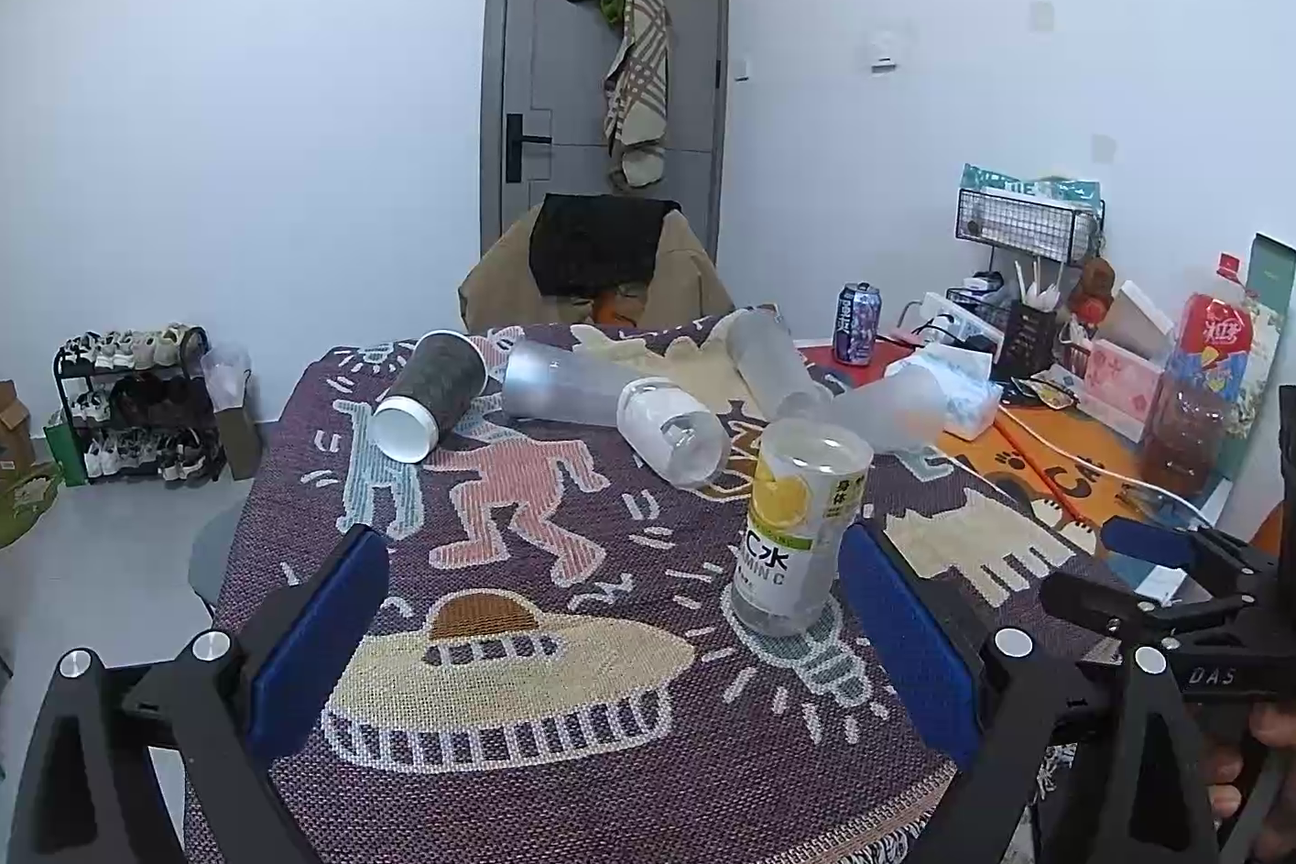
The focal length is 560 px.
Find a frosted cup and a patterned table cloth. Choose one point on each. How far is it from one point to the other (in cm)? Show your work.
Frosted cup: pixel (548, 383), depth ≈ 54.7 cm
Patterned table cloth: pixel (553, 756), depth ≈ 23.6 cm
Difference across the image ≈ 18.5 cm
Depth difference = 54.7 − 23.6 = 31.1 cm
Straight-line distance = √(difference across the image² + depth difference²) = √(18.5² + 31.1²) = 36.2 cm
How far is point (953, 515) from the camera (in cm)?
42.3
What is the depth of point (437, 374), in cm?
52.2
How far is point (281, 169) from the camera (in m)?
1.55
